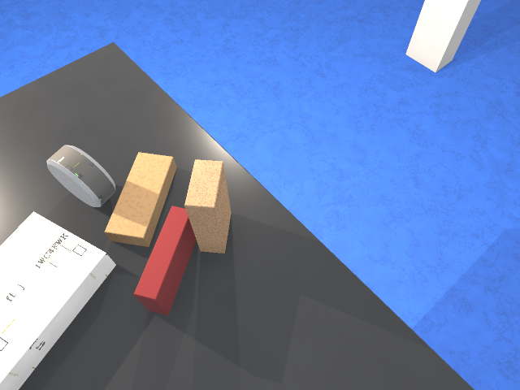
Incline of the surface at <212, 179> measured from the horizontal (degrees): 0
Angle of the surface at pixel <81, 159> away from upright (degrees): 70
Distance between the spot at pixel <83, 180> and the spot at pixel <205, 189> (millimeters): 166
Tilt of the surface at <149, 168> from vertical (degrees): 90
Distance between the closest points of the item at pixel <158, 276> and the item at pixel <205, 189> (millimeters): 6
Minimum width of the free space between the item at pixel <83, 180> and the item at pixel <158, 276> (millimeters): 93
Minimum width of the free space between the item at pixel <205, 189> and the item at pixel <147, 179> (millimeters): 62
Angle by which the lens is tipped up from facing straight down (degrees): 32
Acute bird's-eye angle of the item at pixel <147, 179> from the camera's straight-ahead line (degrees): 11
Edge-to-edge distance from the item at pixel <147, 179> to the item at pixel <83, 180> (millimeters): 8
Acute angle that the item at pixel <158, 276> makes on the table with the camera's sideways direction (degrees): 76
